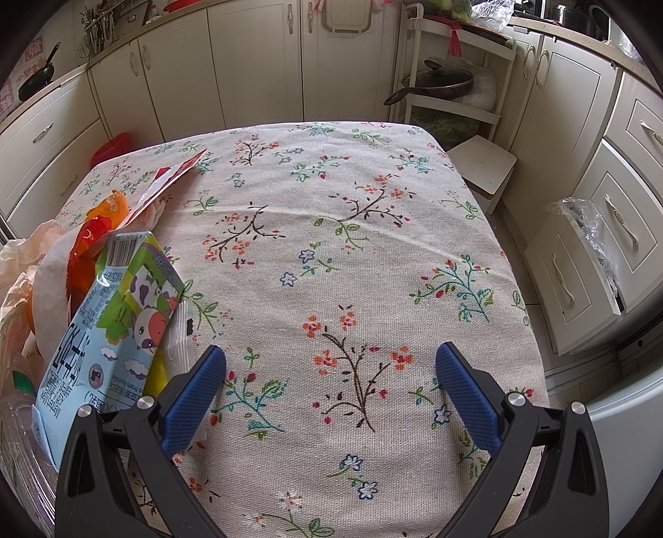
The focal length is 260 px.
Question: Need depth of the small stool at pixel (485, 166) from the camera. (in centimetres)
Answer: 53.4 centimetres

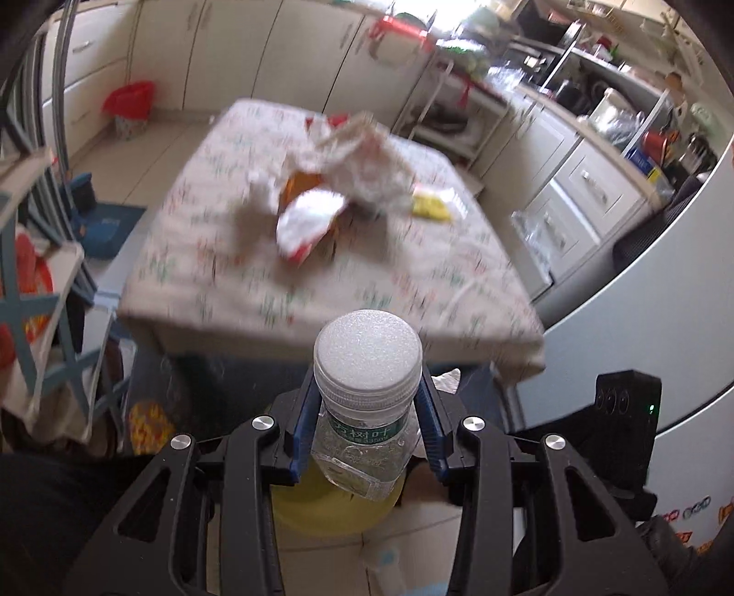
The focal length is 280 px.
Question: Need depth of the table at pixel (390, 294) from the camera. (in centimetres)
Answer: 27.9 centimetres

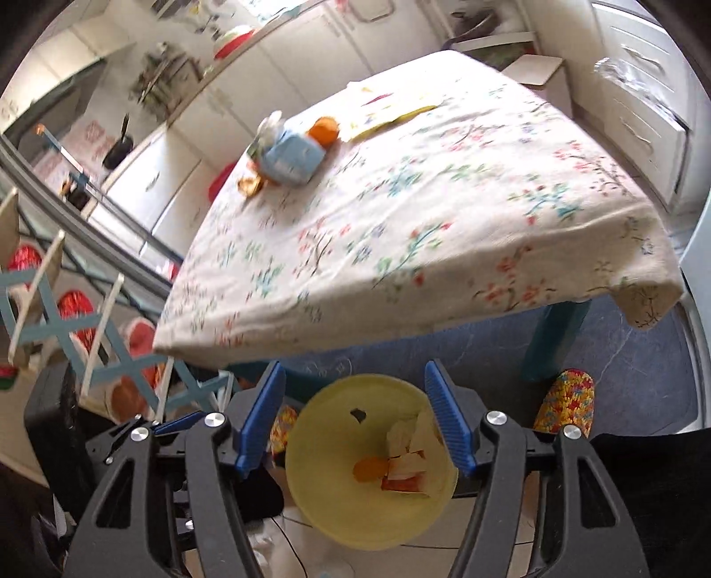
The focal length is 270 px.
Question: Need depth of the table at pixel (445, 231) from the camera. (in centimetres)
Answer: 13.8 centimetres

